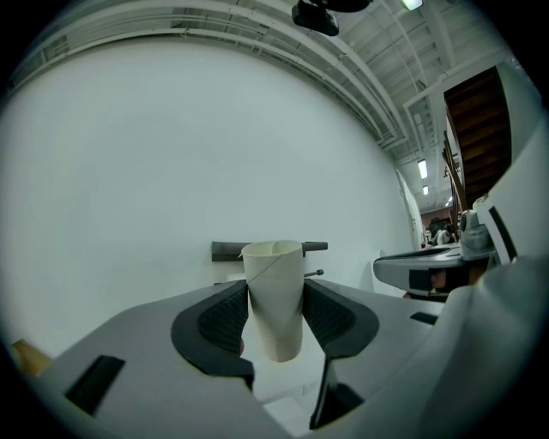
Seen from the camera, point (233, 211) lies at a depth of 34.4cm.
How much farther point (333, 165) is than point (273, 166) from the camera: 20.4cm.
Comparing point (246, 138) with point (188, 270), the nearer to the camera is point (188, 270).
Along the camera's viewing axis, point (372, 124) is 138.2cm out.
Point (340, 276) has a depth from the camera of 48.0cm.
